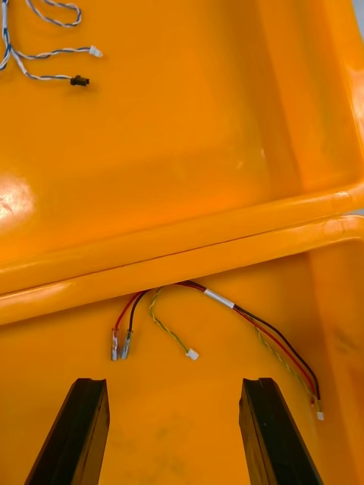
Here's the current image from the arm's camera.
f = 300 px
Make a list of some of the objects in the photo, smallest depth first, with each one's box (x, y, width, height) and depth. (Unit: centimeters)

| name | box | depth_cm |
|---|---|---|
| orange plastic tray | [0, 216, 364, 269] | 22.2 |
| orange plastic tray | [0, 0, 364, 293] | 22.5 |
| red and black wire harness | [113, 280, 209, 135] | 22.7 |

